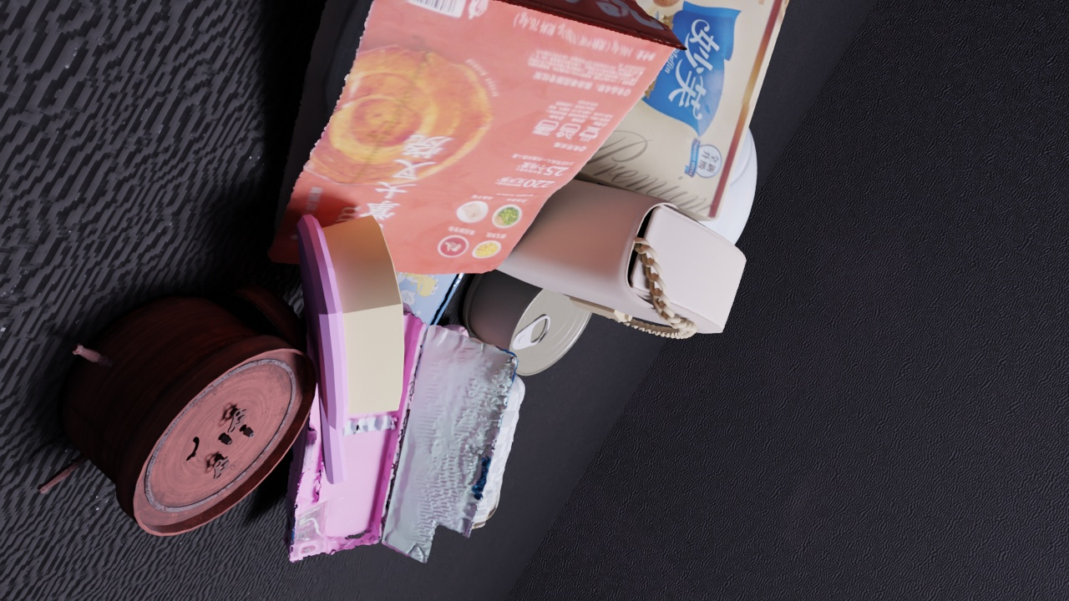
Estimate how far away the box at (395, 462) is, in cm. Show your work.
Edges: (413, 314), (413, 559)
True size ≈ 19.4 cm
Apparent size = 559 - 314 = 245 px
Focal length ≈ 770 px
Distance = focal length × true size / apparent size = 770 × 19.4 / 245 = 61.0 cm
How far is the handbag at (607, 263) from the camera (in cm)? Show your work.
Edges: (528, 228), (737, 291)
True size ≈ 17.4 cm
Apparent size = √((737 - 528)² + (291 - 228)²) = 218 px
Distance = focal length × true size / apparent size = 770 × 17.4 / 218 = 61.5 cm
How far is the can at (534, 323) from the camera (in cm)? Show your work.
Edges: (468, 286), (568, 351)
True size ≈ 12.4 cm
Apparent size = √((568 - 468)² + (351 - 286)²) = 119 px
Distance = focal length × true size / apparent size = 770 × 12.4 / 119 = 80.2 cm
